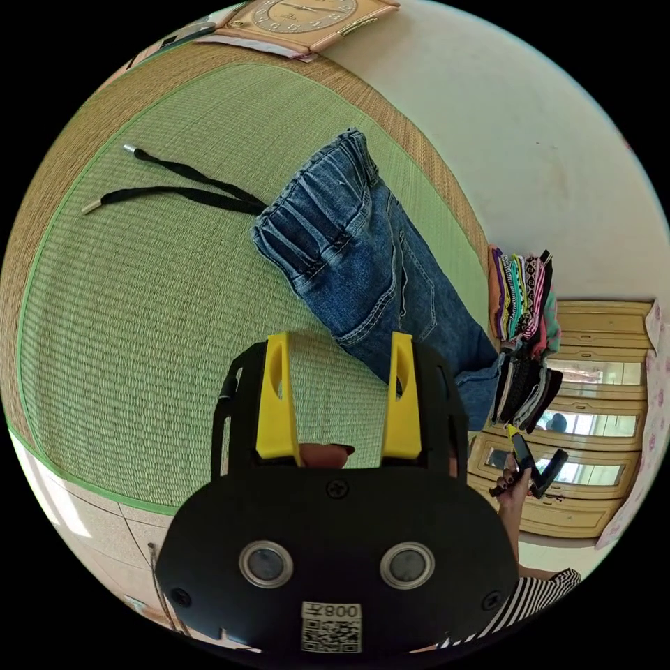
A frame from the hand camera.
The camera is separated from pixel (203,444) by 5.3 in.
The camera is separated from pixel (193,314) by 5.3 in.
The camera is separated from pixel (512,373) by 36.7 in.
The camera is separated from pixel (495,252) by 30.4 in.
